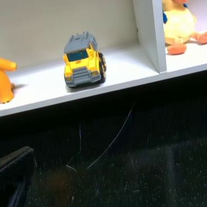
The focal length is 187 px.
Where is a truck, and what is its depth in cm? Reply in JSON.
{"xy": [83, 60], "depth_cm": 28.9}
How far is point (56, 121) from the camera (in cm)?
41.6
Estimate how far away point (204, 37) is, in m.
0.33
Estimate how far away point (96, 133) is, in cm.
35.4
